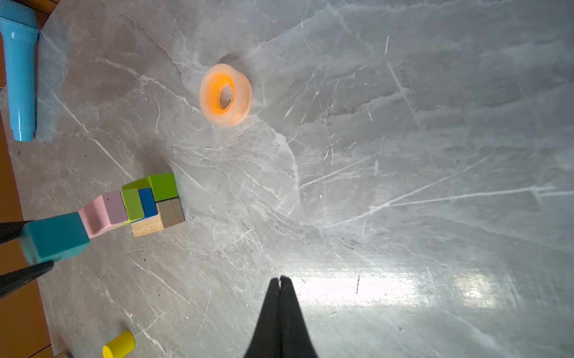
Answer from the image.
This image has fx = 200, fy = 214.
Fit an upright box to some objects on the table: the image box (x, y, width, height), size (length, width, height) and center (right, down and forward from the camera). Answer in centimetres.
orange tape roll: [200, 64, 53, 62]; [5.1, 4.9, 1.9]; [-5.7, -7.5, 19.4] cm

